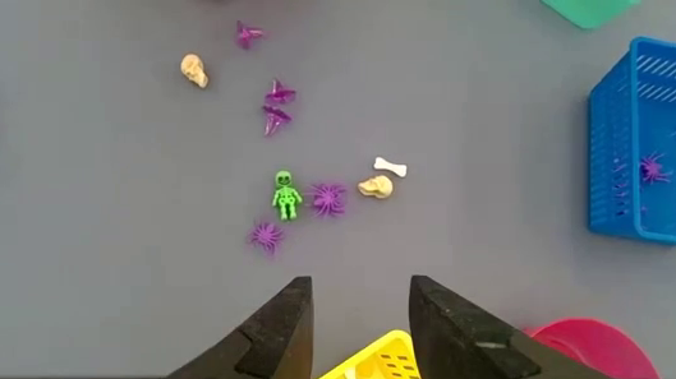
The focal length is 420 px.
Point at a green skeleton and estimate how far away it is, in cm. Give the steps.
Location: (286, 197)
Endpoints: (287, 171), (287, 220)
Apparent size = 220 - 171 = 49 px
Actual size ≈ 3.5 cm
Distance from the camera = focal length * actual size / apparent size = 420 * 3.5 / 49 = 30.0 cm
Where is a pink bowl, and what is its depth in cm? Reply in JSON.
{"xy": [589, 340], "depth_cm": 29.7}
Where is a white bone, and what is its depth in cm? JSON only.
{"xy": [382, 165], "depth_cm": 31.7}
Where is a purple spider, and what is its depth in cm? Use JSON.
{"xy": [326, 192], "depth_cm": 30.6}
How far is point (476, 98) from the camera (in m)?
0.342
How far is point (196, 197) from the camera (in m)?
0.297
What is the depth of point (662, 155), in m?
0.356
